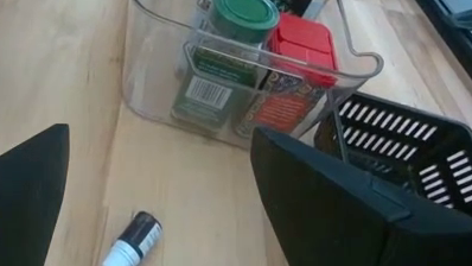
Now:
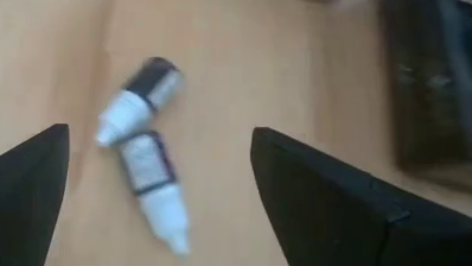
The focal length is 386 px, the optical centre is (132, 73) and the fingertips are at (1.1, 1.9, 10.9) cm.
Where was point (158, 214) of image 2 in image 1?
out of view
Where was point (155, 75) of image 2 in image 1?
[141, 227]
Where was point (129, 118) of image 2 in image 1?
[124, 264]
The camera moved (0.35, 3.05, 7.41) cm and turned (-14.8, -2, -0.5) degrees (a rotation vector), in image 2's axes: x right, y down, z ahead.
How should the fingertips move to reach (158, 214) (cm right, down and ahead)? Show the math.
In image 1: out of view, so can't triangulate
Estimated depth ~ 15.3 cm
Right of the camera = (x - centre x) * depth / focal length = (158 - 132) * 15.3 / 386 = 1.0 cm
Down from the camera = (y - centre y) * depth / focal length = (214 - 73) * 15.3 / 386 = 5.6 cm
From the fingertips = (right, down, depth) - fingertips = (1.0, 5.6, 15.3) - (1.1, 1.9, 10.9) = (-0.1, 3.7, 4.4) cm
Would closing now pinch that exact spot? no
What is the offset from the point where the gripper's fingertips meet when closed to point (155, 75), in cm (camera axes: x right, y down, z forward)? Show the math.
In image 1: (141, 227)
Lens distortion: small
With the camera's turn undone = (141, 227) rotated by (14.8, 2, 0.5) degrees = (153, 120)
Parallax in y = 120 - 75 = 45 px
Pixels from centre = 120 - 73 = 47 px
Depth = (focal length * move down - pixels from centre * move ahead) / parallax = (386 * 3.05 - 47 * 7.41) / 45 = (1177.3 - 348.27) / 45 = 829.03 / 45 = 18.4 cm
Right of the camera = (x - centre x) * depth / focal length = (155 - 132) * 18.4 / 386 = 1.1 cm
Down from the camera = (y - centre y) * depth / focal length = (75 - 73) * 18.4 / 386 = 0.1 cm
From the fingertips = (right, down, depth) - fingertips = (1.1, 0.1, 18.4) - (1.1, 1.9, 10.9) = (0.0, -1.8, 7.5) cm
Would closing now pinch that exact spot? no
